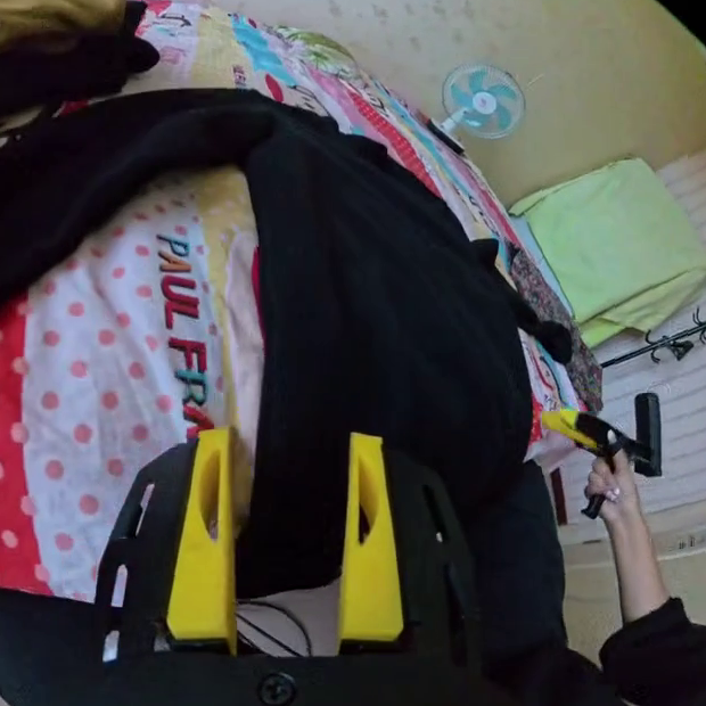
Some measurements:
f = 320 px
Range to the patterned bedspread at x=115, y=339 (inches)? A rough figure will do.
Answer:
5 inches.
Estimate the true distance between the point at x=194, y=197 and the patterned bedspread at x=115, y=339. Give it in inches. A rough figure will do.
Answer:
6 inches.
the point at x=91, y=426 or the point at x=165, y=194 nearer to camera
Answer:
The point at x=91, y=426.
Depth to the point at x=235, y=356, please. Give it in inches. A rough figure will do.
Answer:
7 inches.
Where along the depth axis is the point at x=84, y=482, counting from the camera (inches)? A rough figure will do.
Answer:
4 inches.
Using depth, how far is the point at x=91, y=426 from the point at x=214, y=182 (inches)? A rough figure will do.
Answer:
9 inches.
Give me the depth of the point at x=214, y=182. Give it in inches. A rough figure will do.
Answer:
10 inches.
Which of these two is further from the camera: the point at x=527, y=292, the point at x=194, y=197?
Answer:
The point at x=527, y=292.
